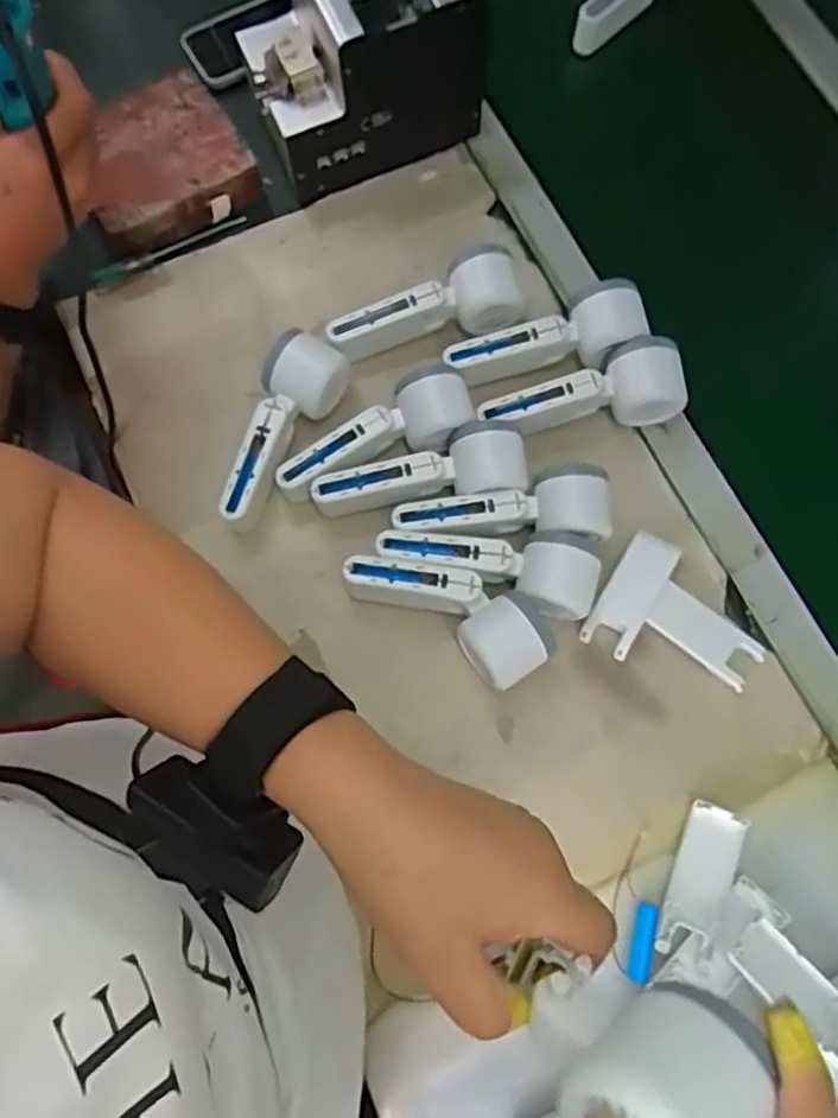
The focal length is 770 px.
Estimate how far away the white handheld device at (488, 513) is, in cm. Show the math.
Endpoints: (392, 511), (611, 518)
Actual size ≈ 17.0 cm
Size in pixels = sqrt((611 - 392)^2 + (518 - 511)^2) = 219 px
Depth = focal length * actual size / size in pixels = 770 * 17.0 / 219 = 59.8 cm
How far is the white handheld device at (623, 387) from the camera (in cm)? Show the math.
Endpoints: (481, 419), (668, 339)
Actual size ≈ 16.5 cm
Size in pixels = sqrt((668 - 481)^2 + (419 - 339)^2) = 203 px
Depth = focal length * actual size / size in pixels = 770 * 16.5 / 203 = 62.6 cm
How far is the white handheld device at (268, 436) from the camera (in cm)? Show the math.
Endpoints: (338, 350), (221, 517)
Actual size ≈ 16.6 cm
Size in pixels = sqrt((338 - 221)^2 + (517 - 350)^2) = 204 px
Depth = focal length * actual size / size in pixels = 770 * 16.6 / 204 = 62.7 cm
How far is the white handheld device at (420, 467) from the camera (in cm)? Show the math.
Endpoints: (312, 483), (525, 456)
Actual size ≈ 17.1 cm
Size in pixels = sqrt((525 - 312)^2 + (483 - 456)^2) = 215 px
Depth = focal length * actual size / size in pixels = 770 * 17.1 / 215 = 61.2 cm
